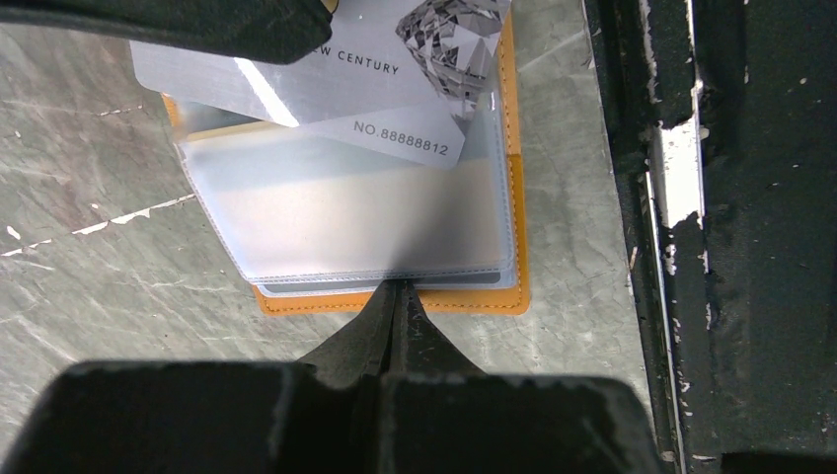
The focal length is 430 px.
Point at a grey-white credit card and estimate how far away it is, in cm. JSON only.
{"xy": [379, 93], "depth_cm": 10.2}
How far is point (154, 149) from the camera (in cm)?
15.2
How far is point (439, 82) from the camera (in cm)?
9.9
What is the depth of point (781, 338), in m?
0.13
